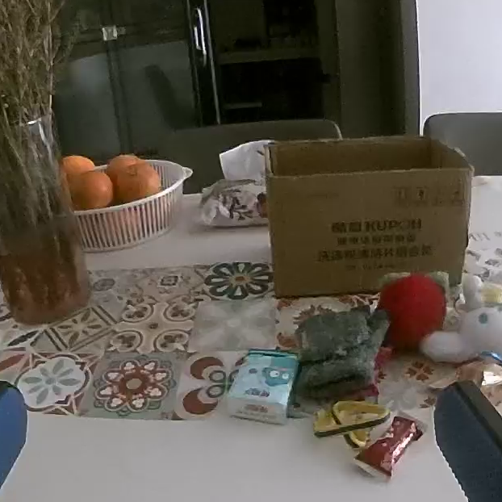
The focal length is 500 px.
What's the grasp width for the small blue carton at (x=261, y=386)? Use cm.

5.3

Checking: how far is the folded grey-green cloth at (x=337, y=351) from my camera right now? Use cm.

41.3

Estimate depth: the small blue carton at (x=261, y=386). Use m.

0.413

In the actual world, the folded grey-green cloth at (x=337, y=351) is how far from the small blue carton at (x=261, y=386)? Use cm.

7.2

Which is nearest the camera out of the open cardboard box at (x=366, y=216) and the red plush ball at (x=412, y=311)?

red plush ball

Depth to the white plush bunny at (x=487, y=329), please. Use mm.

412

